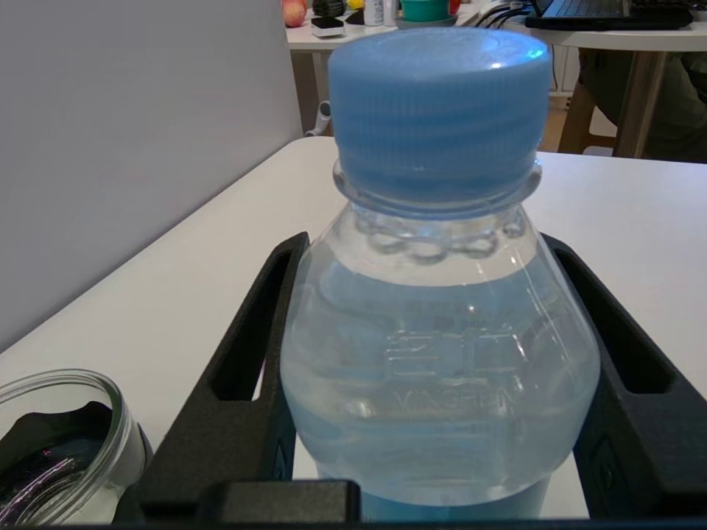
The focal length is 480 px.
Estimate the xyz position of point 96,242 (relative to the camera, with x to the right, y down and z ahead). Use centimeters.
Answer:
(-18.2, -1.6, 35.1)

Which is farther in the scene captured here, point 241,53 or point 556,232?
point 241,53

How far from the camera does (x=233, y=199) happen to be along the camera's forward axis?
0.451 metres

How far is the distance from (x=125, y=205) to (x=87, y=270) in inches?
2.18

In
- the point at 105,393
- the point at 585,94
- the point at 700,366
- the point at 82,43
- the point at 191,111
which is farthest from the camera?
the point at 585,94

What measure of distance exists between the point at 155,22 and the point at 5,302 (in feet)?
0.732

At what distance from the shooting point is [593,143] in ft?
6.373

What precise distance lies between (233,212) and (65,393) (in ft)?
0.820

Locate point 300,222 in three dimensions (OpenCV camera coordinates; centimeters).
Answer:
(-4.2, -3.5, 39.8)

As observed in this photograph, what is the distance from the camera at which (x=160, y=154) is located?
1.282ft

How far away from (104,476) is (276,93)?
0.438 metres

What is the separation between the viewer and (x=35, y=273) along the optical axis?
1.032 feet

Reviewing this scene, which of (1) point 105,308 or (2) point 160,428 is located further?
(1) point 105,308

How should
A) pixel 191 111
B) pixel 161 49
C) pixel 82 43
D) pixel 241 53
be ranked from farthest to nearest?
pixel 241 53 > pixel 191 111 > pixel 161 49 > pixel 82 43

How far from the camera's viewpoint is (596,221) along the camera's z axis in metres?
0.350

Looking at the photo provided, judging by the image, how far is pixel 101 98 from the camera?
0.336 metres

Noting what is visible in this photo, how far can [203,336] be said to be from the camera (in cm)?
29.1

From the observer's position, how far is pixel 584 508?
0.176 metres

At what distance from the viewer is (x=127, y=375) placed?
27.2 cm

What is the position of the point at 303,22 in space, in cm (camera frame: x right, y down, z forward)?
(-14.6, -72.0, 142.6)

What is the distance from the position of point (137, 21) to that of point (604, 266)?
14.47 inches

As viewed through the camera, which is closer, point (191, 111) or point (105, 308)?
point (105, 308)
